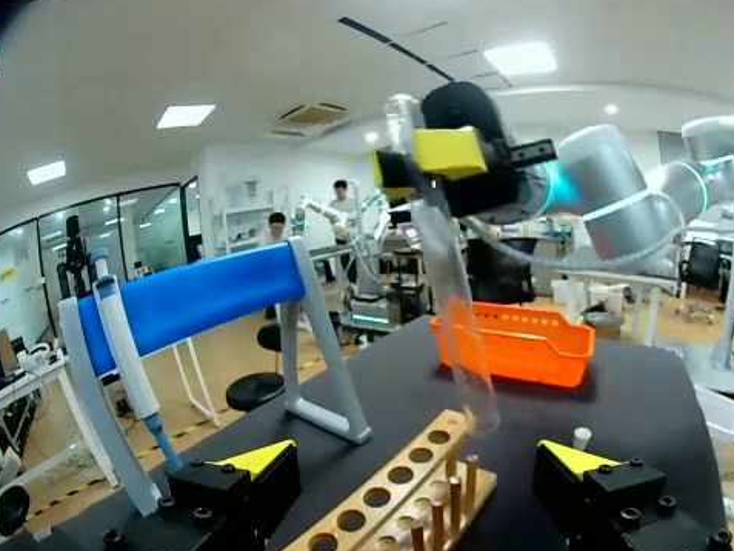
Relative to pixel column 274, row 348, pixel column 313, row 66 is further back by 109 cm.
Measured from the camera, the farther of pixel column 683, row 273 and pixel column 316, row 231 is pixel column 316, row 231.
Seen from the camera, pixel column 203, row 100 lies at a depth of 282 cm.
The range from the camera to pixel column 611, row 439 is 30 cm.
The camera sees pixel column 376, row 285 at a depth of 315 cm.
distance from pixel column 274, row 348 to pixel column 203, row 100 is roughly 290 cm
